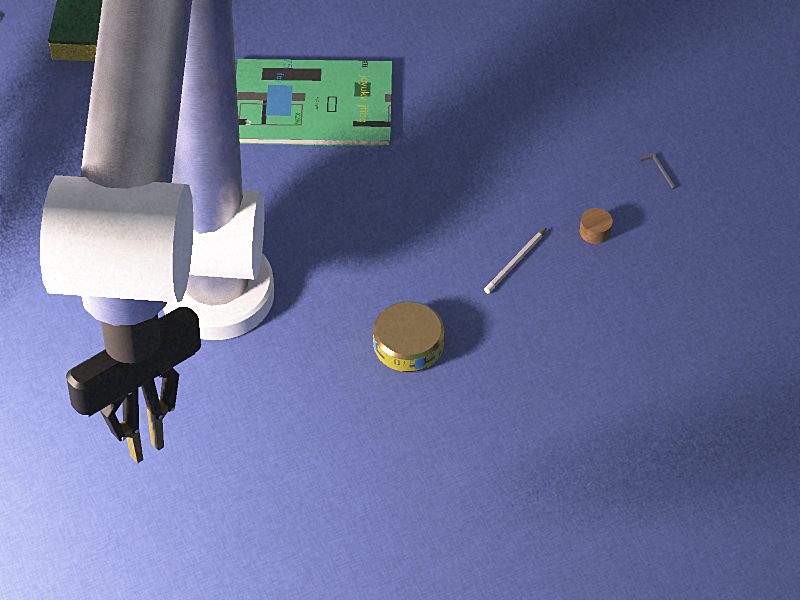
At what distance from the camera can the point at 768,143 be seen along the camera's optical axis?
7.937 feet

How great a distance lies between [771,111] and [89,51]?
914mm

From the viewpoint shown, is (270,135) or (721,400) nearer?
(721,400)

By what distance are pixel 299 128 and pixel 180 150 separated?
15.78 inches

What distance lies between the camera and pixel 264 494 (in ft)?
6.905

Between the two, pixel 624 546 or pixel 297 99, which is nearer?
pixel 624 546

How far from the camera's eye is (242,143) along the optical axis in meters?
2.414

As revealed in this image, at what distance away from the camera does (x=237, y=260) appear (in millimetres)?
2125

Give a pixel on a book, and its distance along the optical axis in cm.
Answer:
[314,102], 244.4 cm

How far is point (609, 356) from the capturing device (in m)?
2.219

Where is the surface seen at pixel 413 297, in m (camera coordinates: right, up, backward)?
(0.017, 0.003, -2.269)

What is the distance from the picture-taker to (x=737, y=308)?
7.420ft

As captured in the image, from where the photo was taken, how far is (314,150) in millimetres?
2409

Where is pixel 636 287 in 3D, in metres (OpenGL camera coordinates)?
(0.292, 0.015, -2.280)

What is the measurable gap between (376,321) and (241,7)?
1.937ft

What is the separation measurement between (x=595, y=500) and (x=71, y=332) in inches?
26.04

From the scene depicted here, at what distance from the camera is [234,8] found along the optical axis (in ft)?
8.401

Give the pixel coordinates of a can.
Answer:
[408, 336]

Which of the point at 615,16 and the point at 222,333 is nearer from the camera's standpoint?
the point at 222,333
